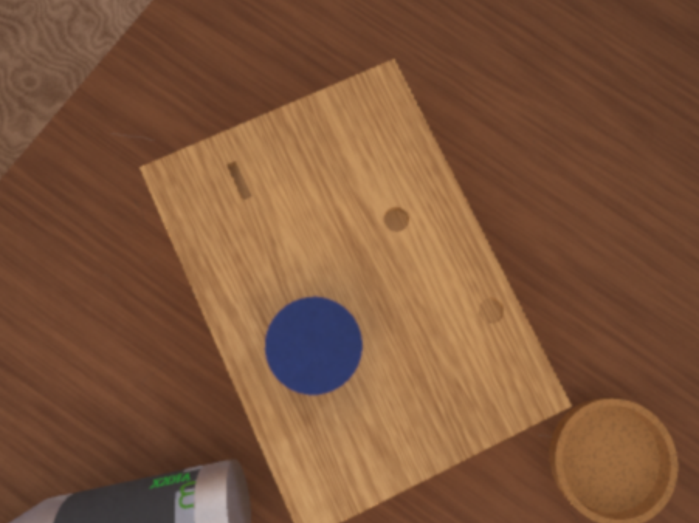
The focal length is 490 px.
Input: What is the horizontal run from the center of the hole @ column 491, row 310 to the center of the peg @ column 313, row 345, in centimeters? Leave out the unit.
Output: 9.0
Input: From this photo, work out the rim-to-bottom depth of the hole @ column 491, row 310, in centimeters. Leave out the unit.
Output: 0.4
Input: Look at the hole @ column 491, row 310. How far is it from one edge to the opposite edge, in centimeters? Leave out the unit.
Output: 1.3
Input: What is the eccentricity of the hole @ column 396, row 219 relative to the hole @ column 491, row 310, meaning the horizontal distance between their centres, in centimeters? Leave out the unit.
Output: 6.8
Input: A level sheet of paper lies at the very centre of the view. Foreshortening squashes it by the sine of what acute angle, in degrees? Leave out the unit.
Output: 80
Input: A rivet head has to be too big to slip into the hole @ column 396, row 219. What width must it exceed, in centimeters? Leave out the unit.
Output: 1.3
